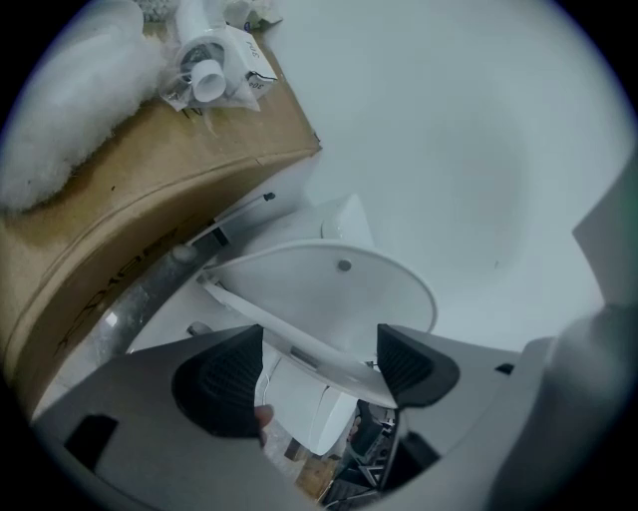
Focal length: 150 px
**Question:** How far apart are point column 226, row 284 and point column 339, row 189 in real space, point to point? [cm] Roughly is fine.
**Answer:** 32 cm

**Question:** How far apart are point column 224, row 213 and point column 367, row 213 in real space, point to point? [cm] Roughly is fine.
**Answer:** 51 cm

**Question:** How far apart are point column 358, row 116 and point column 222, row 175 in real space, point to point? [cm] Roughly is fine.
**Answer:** 27 cm

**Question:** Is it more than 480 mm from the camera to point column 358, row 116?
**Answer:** nope

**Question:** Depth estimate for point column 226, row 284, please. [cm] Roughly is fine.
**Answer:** 27 cm

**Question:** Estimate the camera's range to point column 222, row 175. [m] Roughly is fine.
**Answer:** 0.12 m

